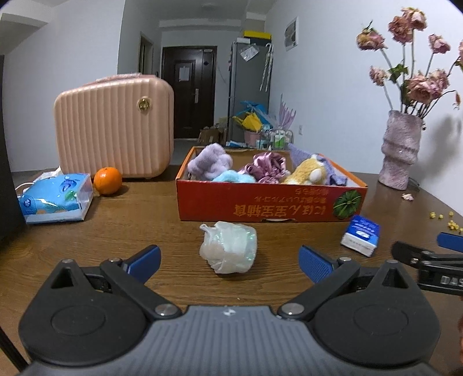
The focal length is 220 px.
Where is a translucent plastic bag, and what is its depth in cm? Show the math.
Position in the image: (229, 247)
Edge pixels: (200, 247), (256, 247)
Span in the image = 256 - 200 = 56 px
Actual span: about 5.8 cm
Distance = focal length * actual span / span in the image = 220 * 5.8 / 56 = 22.8 cm
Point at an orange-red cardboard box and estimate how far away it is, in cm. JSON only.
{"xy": [206, 201], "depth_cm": 32.1}
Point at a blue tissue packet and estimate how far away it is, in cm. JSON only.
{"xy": [63, 197], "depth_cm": 28.1}
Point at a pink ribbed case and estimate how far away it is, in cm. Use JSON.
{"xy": [103, 125], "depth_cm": 40.2}
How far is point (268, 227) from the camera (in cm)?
33.2
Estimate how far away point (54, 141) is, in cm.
223.5
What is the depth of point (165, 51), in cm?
375.3
